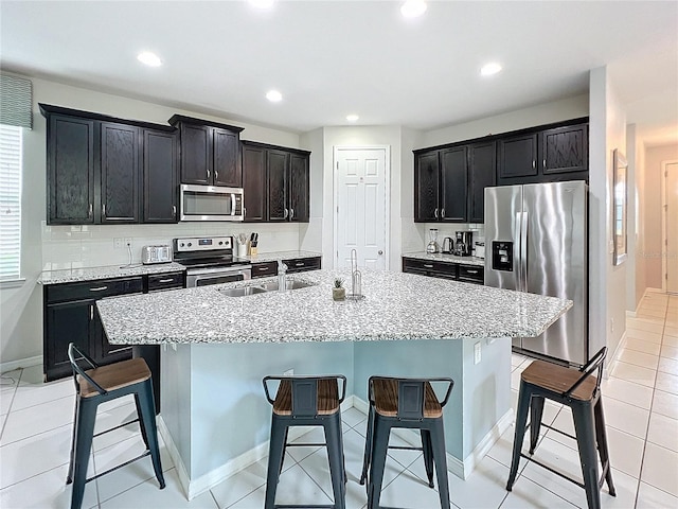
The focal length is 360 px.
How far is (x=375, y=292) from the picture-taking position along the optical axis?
97.9 inches

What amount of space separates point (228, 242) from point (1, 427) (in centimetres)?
279

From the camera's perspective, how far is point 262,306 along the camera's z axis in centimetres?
204

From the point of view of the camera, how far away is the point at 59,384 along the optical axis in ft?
10.3

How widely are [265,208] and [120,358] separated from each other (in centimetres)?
244

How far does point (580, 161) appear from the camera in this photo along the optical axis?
12.0 ft

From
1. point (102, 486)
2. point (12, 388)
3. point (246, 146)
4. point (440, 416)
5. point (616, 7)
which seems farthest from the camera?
point (246, 146)

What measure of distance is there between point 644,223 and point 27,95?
9.14 meters

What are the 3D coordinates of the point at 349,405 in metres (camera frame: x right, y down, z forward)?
(0.07, 1.12, 2.69)

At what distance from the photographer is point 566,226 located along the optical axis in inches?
134

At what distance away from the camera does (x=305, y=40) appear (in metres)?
2.74

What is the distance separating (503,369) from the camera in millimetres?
2422

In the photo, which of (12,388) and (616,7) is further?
(12,388)

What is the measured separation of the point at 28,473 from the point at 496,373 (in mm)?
2823

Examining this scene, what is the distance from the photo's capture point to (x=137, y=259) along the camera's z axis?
13.6ft

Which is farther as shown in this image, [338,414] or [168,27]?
[168,27]

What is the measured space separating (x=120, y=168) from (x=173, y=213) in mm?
681

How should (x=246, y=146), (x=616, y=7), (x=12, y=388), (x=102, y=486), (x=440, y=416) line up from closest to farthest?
(x=440, y=416) → (x=102, y=486) → (x=616, y=7) → (x=12, y=388) → (x=246, y=146)

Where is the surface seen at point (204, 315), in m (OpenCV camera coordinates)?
(-0.69, 0.31, 1.86)

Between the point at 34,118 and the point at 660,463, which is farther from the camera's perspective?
the point at 34,118

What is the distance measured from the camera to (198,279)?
393 cm

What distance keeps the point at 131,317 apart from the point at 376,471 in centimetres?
139

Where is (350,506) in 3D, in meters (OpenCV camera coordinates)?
(0.06, 1.25, 1.80)
